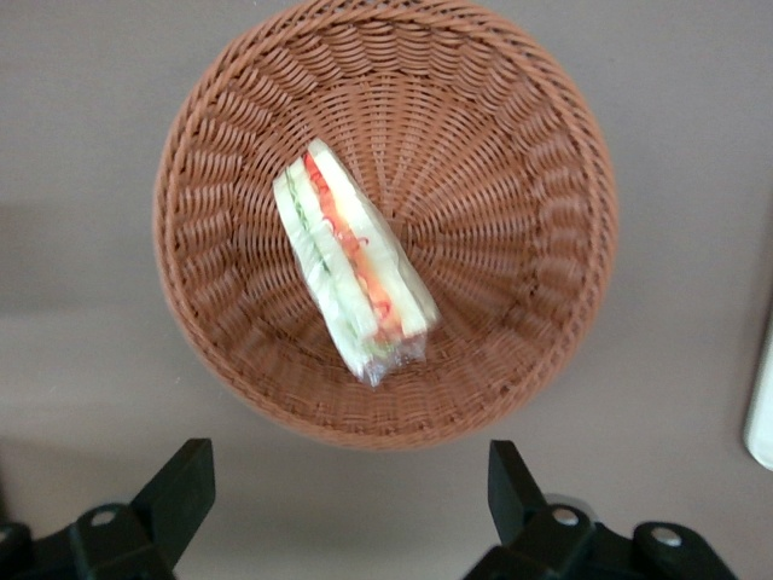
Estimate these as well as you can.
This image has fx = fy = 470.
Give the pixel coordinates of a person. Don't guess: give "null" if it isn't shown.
null

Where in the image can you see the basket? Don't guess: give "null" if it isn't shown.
(242, 363)

